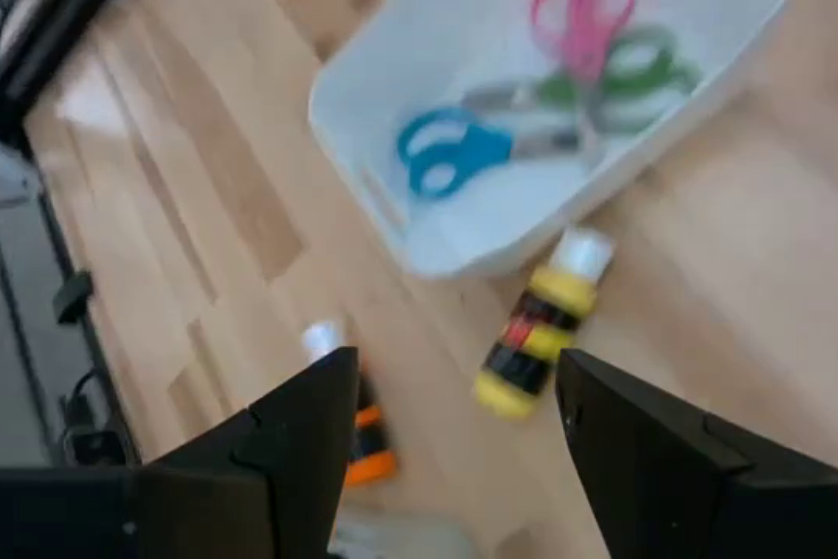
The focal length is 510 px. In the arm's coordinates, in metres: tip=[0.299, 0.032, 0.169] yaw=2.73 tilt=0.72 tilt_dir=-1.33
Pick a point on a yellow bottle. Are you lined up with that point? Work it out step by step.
Yellow bottle: at (539, 323)
Spot straight below the gripper: (591, 376)
Gap right in the image ≈ -0.019 m
Gap up in the image ≈ 0.026 m
Image right, in the arm's axes = (cos(yaw), sin(yaw)) = (cos(2.73), sin(2.73)) = (-0.916, 0.400)
Image up, in the arm's axes = (-sin(yaw), cos(yaw)) = (-0.400, -0.916)
Move = gap right × image right + gap up × image up = -0.019 × (-0.916, 0.400) + 0.026 × (-0.400, -0.916) = (0.007, -0.031) m
Goal = tip + move = (0.299, 0.032) + (0.007, -0.031) = (0.306, 0.001) m
Length of the move = √(0.007² + (-0.031)²) = 0.032 m
Lined up (within 0.02 m)? 0.032 ≥ 0.02, so no
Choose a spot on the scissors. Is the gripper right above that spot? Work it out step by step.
Scissors: at (461, 140)
Spot straight below the gripper: (591, 376)
Gap right in the image ≈ -0.065 m
Gap up in the image ≈ 0.142 m
Image right, in the arm's axes = (cos(yaw), sin(yaw)) = (cos(2.73), sin(2.73)) = (-0.916, 0.400)
Image up, in the arm's axes = (-sin(yaw), cos(yaw)) = (-0.400, -0.916)
Move = gap right × image right + gap up × image up = -0.065 × (-0.916, 0.400) + 0.142 × (-0.400, -0.916) = (0.003, -0.156) m
Goal = tip + move = (0.299, 0.032) + (0.003, -0.156) = (0.302, -0.124) m
Length of the move = √(0.003² + (-0.156)²) = 0.156 m
Lined up (within 0.02 m)? 0.156 ≥ 0.02, so no
